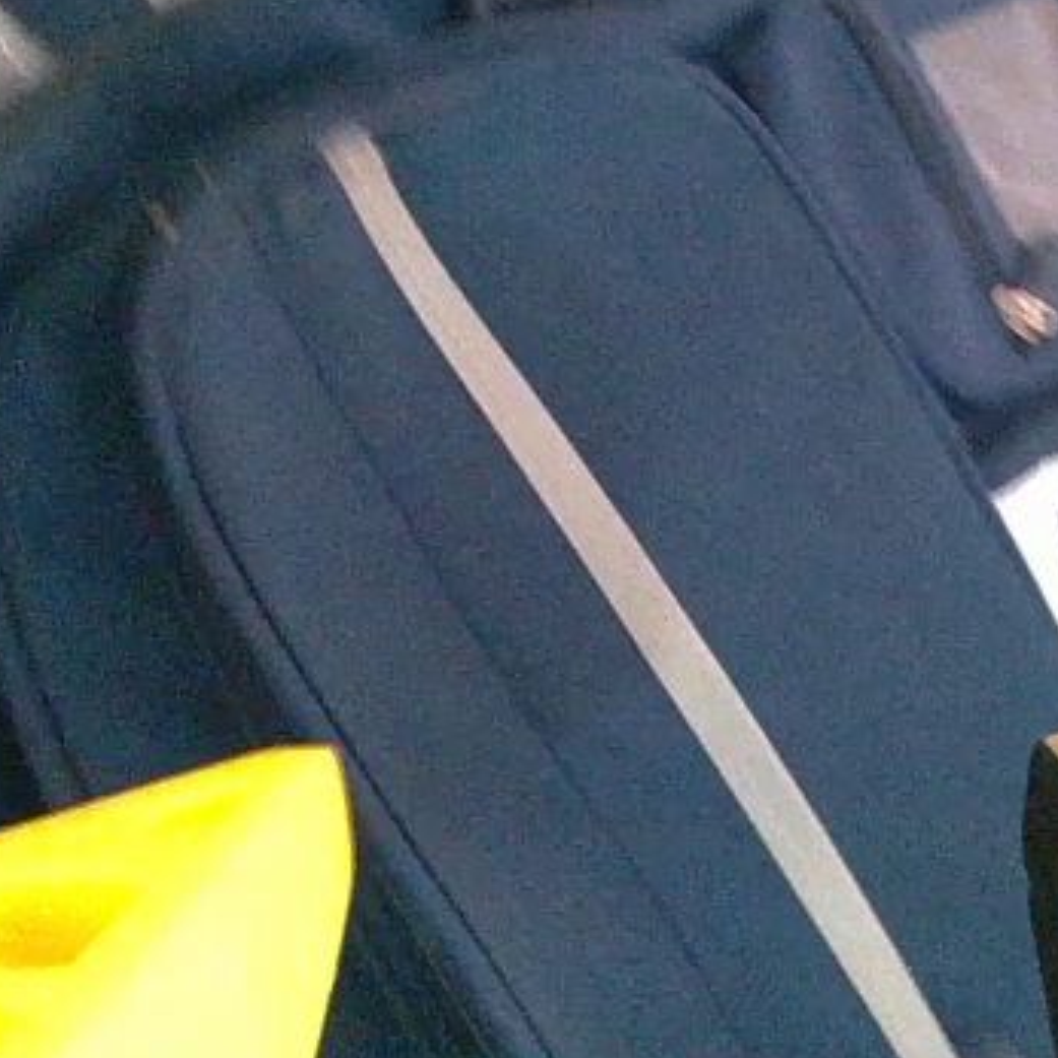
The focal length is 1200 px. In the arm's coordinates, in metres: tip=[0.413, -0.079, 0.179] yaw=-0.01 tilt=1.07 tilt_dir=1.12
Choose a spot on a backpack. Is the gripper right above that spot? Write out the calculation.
Backpack: pixel (641, 355)
Spot straight below the gripper: (249, 871)
Offset right in the image ≈ 0.062 m
Offset up in the image ≈ 0.098 m
Image right, in the arm's axes = (cos(yaw), sin(yaw)) = (cos(-0.01), sin(-0.01)) = (1.000, -0.010)
Image up, in the arm's axes = (-sin(yaw), cos(yaw)) = (0.010, 1.000)
Move = offset right × image right + offset up × image up = 0.062 × (1.000, -0.010) + 0.098 × (0.010, 1.000) = (0.063, 0.097) m
Target = tip + move = (0.413, -0.079) + (0.063, 0.097) = (0.476, 0.018) m
Distance to move = √(0.063² + 0.097²) = 0.116 m
Lined up (within 0.02 m)? 0.116 ≥ 0.02, so no
